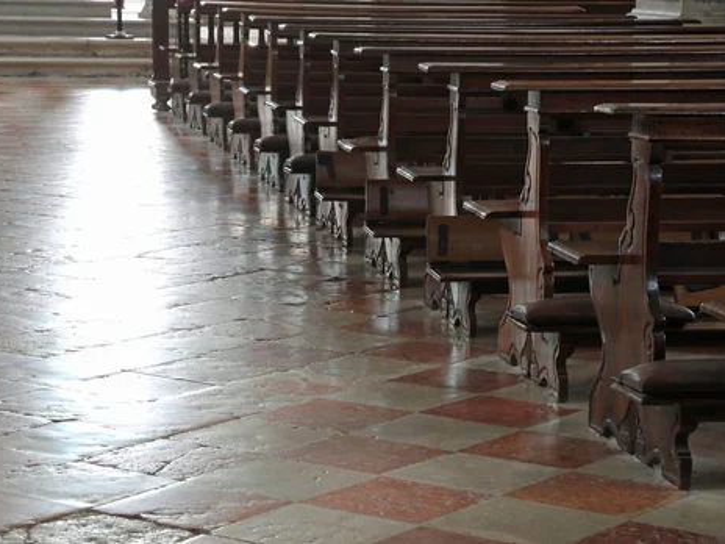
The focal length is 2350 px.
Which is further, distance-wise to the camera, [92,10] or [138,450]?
[92,10]

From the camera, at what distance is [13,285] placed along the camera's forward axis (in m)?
9.15

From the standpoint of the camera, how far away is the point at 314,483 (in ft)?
18.2

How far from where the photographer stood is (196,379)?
23.1 feet

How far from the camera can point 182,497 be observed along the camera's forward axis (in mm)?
5373

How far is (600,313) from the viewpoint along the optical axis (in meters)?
6.28

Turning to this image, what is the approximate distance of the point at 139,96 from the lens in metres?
21.5

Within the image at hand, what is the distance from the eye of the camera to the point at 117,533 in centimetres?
501

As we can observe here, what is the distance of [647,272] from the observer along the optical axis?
229 inches

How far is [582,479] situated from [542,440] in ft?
1.66

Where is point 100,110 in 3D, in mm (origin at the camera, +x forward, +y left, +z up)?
(19812, 2207, 1364)

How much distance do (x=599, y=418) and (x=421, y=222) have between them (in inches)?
121

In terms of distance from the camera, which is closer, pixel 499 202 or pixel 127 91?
pixel 499 202

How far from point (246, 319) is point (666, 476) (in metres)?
2.95

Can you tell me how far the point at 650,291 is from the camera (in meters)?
5.81

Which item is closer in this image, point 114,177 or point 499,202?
point 499,202

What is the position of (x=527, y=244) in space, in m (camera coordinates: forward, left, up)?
(7.29, -0.51, 0.08)

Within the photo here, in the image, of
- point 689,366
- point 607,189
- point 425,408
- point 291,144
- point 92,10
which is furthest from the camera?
point 92,10

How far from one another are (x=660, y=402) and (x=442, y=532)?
2.22 feet

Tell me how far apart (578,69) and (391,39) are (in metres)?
2.60

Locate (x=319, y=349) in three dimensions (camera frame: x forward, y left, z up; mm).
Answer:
(7670, 140, -252)

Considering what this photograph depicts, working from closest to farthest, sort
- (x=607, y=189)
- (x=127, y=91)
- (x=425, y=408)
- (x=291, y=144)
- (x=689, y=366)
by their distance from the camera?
(x=689, y=366) → (x=425, y=408) → (x=607, y=189) → (x=291, y=144) → (x=127, y=91)

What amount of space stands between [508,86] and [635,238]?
1.21 metres
